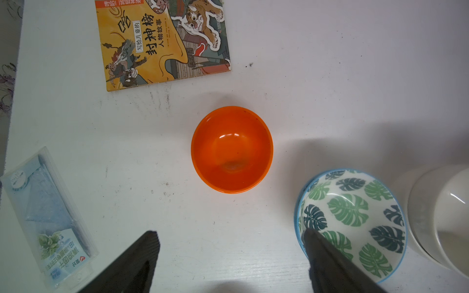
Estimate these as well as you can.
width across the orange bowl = 11 cm.
